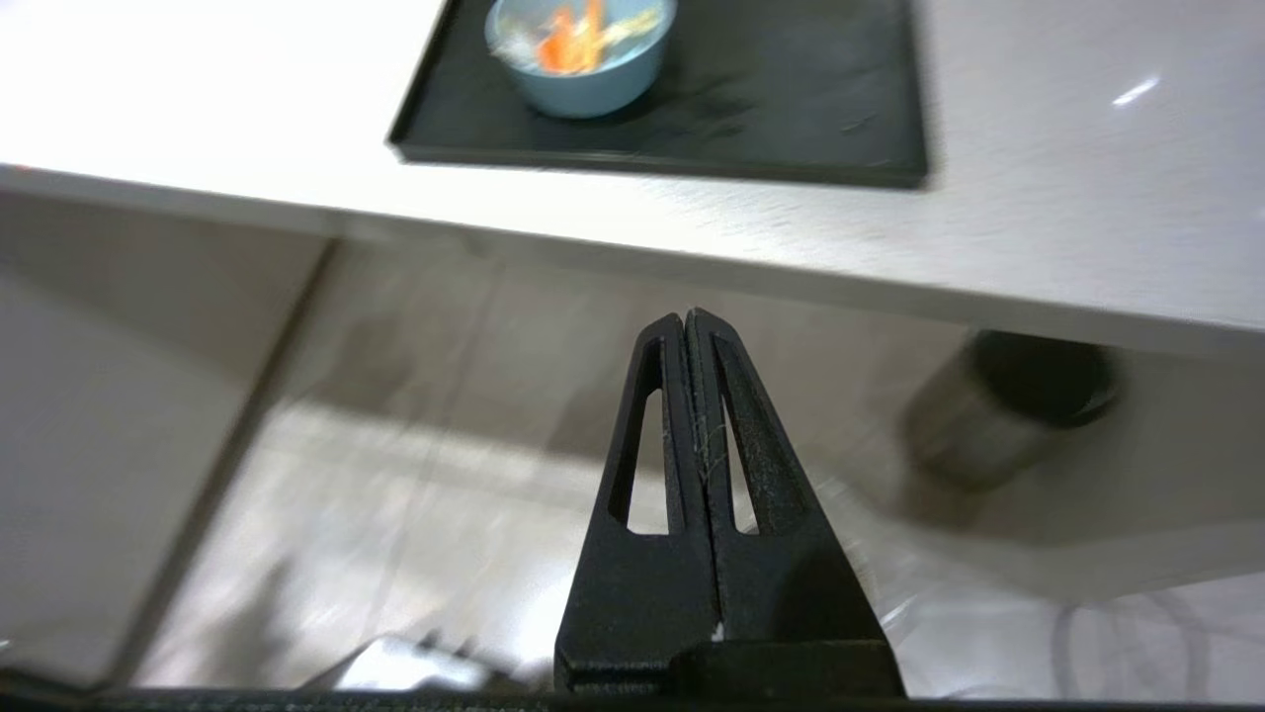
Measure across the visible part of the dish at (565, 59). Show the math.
True span ≈ 11.2 cm
Opposite edges: (496, 59), (662, 59)
Span in pixels = 662 - 496 = 166 px
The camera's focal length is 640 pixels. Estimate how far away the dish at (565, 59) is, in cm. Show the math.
Depth = focal length * true span / span in pixels = 640 * 11.2 / 166 = 43.2 cm
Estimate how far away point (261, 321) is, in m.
1.241
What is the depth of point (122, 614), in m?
1.049
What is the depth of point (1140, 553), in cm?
82.9
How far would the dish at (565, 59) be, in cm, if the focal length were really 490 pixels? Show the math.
Depth = focal length * true span / span in pixels = 490 * 11.2 / 166 = 33.1 cm
